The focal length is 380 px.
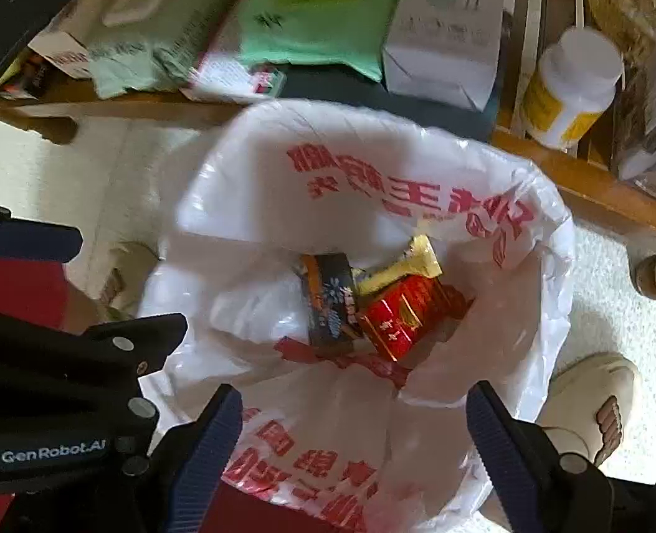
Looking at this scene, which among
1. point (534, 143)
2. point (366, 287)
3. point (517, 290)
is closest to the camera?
point (517, 290)

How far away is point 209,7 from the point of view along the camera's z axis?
25.2 cm

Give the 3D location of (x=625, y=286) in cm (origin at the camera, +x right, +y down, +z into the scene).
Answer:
(34.7, 1.8, 34.9)

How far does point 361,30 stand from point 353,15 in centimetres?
1.4

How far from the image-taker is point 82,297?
28.2 cm

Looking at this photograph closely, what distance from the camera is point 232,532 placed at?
23.3 cm

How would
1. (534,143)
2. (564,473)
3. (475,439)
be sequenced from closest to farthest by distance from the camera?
(564,473)
(475,439)
(534,143)

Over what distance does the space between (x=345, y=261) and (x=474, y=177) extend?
192 mm

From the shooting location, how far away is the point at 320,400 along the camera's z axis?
0.979 ft

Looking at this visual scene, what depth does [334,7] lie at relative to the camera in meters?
0.21

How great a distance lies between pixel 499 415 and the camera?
0.290 feet

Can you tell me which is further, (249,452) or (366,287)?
(366,287)

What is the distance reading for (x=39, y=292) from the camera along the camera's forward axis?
0.23 meters

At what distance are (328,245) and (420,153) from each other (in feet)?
0.60

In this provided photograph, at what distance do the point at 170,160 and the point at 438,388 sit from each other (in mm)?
242

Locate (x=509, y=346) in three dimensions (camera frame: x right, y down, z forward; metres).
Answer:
(0.100, 0.044, 0.192)

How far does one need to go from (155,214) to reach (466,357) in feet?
1.40

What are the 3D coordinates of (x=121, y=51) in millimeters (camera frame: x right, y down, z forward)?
(-166, -172, 237)

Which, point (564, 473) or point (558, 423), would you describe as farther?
point (558, 423)

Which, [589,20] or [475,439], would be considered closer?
[475,439]

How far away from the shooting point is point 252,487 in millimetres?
192

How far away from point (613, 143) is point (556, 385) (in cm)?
25.4

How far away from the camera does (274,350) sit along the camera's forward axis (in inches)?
14.75
